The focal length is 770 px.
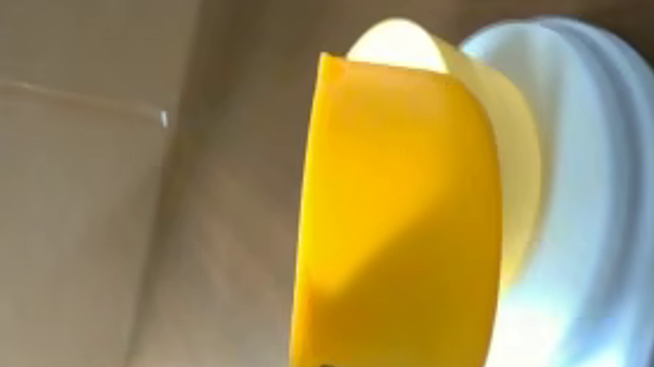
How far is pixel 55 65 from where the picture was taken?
0.99 metres

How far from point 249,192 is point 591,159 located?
47.6cm

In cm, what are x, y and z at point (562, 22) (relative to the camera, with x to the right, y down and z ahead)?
(9.0, -6.2, 29.3)

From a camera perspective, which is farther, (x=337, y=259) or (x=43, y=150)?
(x=43, y=150)

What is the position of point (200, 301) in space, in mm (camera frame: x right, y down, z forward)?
(-130, 121, 796)

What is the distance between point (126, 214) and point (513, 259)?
87.0cm

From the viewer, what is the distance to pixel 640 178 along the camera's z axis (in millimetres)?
247

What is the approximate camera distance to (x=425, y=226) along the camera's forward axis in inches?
4.38

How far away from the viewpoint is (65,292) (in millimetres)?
1065

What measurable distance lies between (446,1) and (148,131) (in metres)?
0.70

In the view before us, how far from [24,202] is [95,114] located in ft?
0.49

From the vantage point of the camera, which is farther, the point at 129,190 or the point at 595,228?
the point at 129,190

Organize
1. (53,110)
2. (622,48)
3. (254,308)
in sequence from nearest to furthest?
1. (622,48)
2. (254,308)
3. (53,110)

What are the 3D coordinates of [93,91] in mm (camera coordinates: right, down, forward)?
(-313, -124, 1017)

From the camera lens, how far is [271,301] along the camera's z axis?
0.61 metres

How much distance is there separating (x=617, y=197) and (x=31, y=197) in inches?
36.16

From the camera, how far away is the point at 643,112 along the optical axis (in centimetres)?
25.4

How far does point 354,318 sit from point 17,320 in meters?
1.05

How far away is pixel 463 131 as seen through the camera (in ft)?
0.40

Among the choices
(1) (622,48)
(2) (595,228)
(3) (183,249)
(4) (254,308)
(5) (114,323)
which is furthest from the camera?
(5) (114,323)

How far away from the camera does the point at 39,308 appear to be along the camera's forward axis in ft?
3.47

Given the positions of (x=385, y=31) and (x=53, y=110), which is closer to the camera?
(x=385, y=31)

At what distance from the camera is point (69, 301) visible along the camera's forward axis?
107.0 cm
